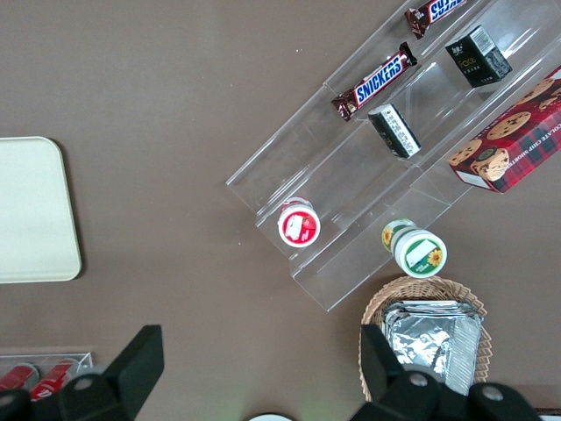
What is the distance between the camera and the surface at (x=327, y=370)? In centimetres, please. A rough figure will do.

68 centimetres

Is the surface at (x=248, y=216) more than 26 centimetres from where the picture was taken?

yes

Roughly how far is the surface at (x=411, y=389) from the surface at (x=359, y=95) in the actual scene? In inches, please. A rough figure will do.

18 inches

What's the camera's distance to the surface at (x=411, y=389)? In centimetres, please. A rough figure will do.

10 centimetres

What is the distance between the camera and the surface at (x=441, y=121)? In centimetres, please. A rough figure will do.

57 centimetres

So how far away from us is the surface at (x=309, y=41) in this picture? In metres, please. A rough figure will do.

0.55 metres

